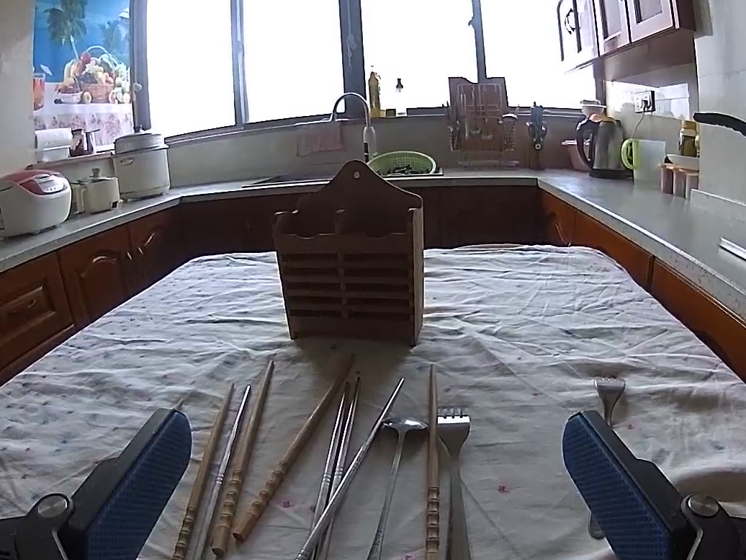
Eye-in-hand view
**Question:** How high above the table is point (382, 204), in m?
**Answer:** Its height is 0.134 m.

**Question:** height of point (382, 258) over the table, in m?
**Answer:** It's 0.090 m up.

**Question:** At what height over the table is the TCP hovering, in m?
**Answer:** The drop is 0.131 m.

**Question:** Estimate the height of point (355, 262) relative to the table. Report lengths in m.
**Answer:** It's 0.085 m up.

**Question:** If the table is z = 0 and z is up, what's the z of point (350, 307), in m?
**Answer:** It's 0.036 m up.

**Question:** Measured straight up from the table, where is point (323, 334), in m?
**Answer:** Its height is 0.000 m.

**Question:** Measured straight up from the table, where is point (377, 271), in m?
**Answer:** It's 0.075 m up.

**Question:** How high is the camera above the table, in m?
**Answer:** The camera is at 0.206 m.

